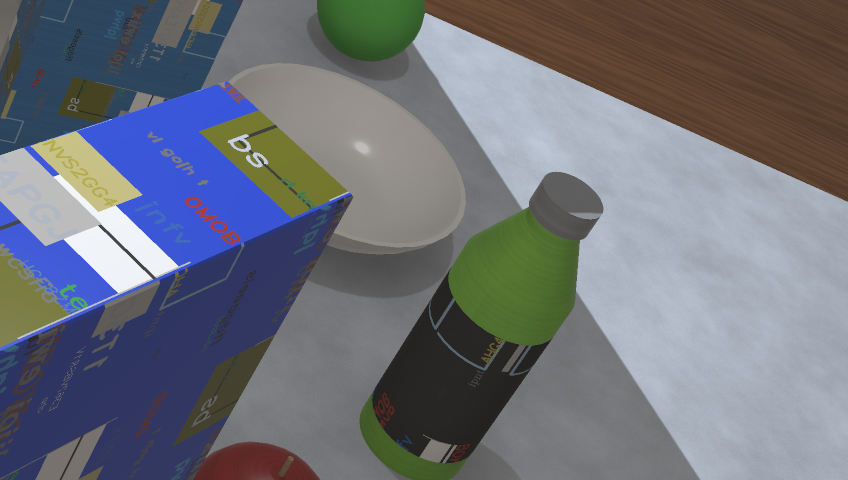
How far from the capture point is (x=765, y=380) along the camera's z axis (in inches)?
40.36

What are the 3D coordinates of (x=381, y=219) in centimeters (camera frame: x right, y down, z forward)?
(-2.4, -1.1, 96.3)

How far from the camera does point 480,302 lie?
2.509ft

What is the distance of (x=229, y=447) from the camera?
71.4 cm

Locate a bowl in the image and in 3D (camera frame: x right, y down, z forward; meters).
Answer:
[364,155], at (-0.034, -0.048, 0.994)

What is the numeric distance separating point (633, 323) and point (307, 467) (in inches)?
13.34

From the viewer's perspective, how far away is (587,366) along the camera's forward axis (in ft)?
3.134

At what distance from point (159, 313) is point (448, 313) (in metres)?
0.289

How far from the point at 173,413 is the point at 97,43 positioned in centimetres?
27.0

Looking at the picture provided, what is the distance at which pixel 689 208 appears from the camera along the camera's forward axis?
3.723 ft

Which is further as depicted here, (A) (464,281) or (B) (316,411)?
(B) (316,411)

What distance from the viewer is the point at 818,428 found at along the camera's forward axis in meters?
1.013

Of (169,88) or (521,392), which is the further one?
(521,392)

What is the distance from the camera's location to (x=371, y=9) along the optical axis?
1.039 m

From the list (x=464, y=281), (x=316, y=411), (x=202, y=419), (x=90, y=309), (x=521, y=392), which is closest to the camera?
(x=90, y=309)

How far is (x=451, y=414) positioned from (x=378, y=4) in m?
0.329

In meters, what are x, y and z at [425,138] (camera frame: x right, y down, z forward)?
(0.001, -0.058, 0.993)

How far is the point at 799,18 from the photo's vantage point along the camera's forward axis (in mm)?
3140
